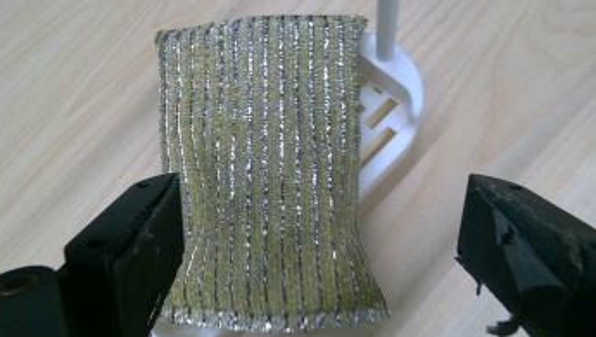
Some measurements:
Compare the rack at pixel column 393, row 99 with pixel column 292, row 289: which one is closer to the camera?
pixel column 292, row 289
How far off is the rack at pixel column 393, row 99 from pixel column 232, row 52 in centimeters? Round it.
about 7 centimetres
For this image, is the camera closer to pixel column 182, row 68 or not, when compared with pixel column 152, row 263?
no
